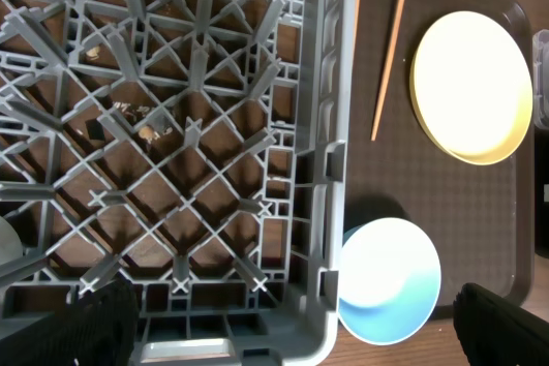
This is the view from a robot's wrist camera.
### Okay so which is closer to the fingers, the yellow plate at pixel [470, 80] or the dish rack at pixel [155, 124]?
The dish rack

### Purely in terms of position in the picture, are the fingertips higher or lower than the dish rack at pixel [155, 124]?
Lower

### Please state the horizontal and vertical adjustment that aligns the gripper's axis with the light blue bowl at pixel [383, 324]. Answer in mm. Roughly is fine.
Right: 86 millimetres, down: 205 millimetres

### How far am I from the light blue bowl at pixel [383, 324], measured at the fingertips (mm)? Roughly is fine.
278 millimetres

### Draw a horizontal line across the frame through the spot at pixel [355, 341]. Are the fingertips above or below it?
Above

